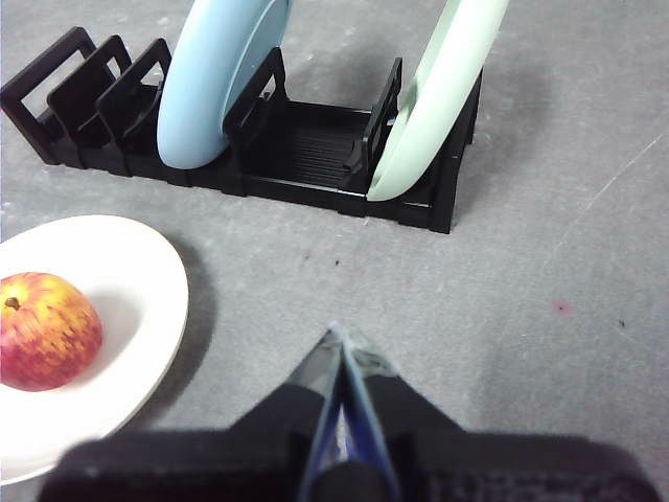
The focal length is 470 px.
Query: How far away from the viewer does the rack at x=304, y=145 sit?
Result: 0.438 m
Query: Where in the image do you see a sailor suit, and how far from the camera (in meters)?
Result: not found
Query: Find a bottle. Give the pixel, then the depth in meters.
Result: not visible
